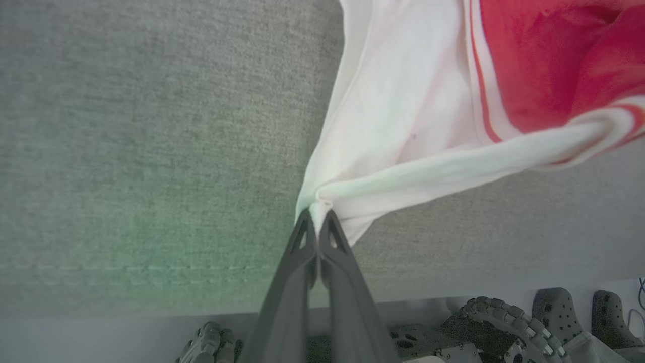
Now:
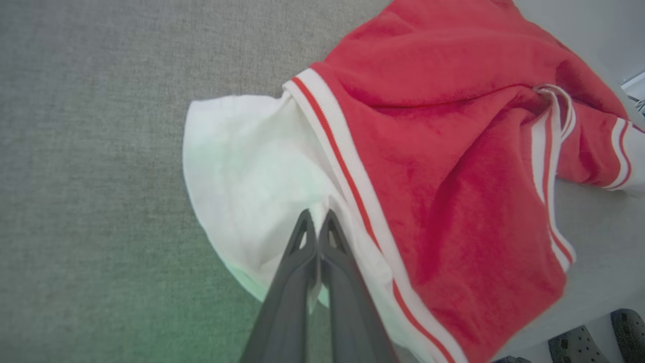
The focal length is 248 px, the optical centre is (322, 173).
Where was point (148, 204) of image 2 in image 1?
[281, 24]
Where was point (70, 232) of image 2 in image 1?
[196, 34]
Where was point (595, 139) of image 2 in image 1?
out of view
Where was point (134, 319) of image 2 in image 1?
[261, 144]
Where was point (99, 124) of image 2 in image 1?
out of view
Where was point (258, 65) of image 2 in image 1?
out of view
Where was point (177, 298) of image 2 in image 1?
[305, 132]
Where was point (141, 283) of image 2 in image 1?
[271, 108]
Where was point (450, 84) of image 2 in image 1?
out of view
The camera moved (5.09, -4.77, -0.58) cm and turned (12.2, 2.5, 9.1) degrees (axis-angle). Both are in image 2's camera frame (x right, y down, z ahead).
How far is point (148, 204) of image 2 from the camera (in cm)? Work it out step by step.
In image 1: (281, 24)
Lens distortion: small
With the camera's turn undone = (281, 24) rotated by (-12.2, -2.5, -9.1) degrees = (257, 96)
Disparity in x = 257 - 148 = 109 px
Pixels from centre = 257 - 322 = -65 px
Depth = (focal length * move right - pixels from centre * move ahead) / disparity = (248 * 5.09 - (-65) * (-0.58)) / 109 = (1262.32 - 37.7) / 109 = 1224.62 / 109 = 11.2 cm
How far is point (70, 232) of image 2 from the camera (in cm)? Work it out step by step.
In image 1: (196, 34)
Lens distortion: too large to triangulate
Estimated depth ≈ 9.9 cm
